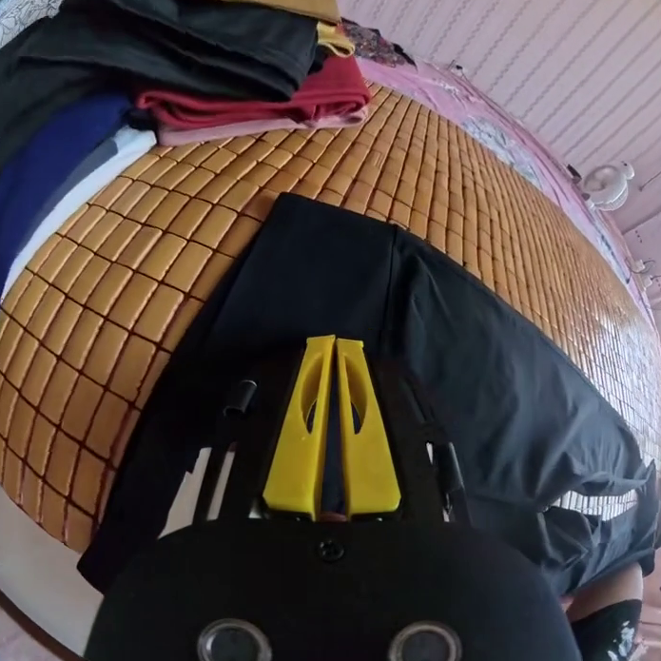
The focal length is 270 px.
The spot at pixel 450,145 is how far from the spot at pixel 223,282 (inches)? 19.2 inches
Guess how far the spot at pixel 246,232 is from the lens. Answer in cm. 19.9 centimetres
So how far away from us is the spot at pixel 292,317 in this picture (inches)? 7.4 inches
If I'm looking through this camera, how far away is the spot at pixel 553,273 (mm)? 355 millimetres
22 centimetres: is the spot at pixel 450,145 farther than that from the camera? yes
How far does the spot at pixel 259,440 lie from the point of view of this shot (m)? 0.073 metres
